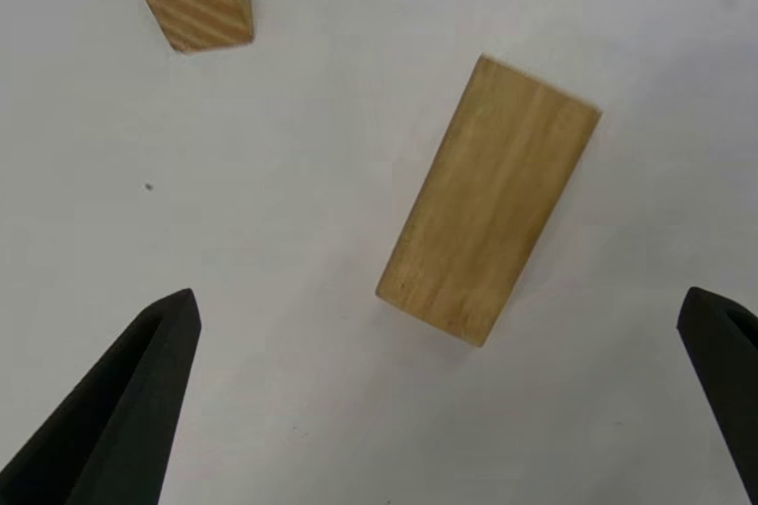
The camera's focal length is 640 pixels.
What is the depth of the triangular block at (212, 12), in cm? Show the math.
Real size ~ 2.7 cm
Opposite edges: (151, 12), (252, 12)
Size in the image = 252 - 151 = 101 px
Distance = focal length * real size / size in the image = 640 * 2.7 / 101 = 17.1 cm
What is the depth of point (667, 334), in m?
0.17
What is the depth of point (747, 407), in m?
0.10
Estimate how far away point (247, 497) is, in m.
0.21
